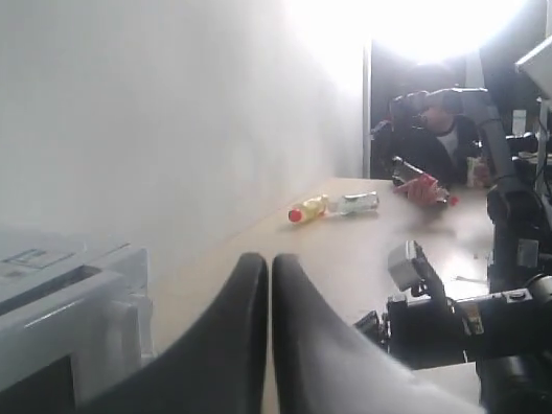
What is the true 3D distance from pixel [308, 122] to pixel [332, 76]?
Approximately 0.31 metres
Check the photo: how much farther is pixel [308, 122] than pixel [113, 274]?
Approximately 1.34 metres
camera to pixel [223, 124] distance pls
Approximately 1.34 metres
Would you say pixel [286, 364] sits under 0.03 metres away from the camera? Write 1 for yes and 0 for no.
0
Find the depth of pixel [332, 76].
Approximately 2.07 metres
Give me the range from the camera to pixel [338, 20].
Approximately 2.07 metres
what is distance of pixel [451, 14] to the camera
Approximately 2.31 metres
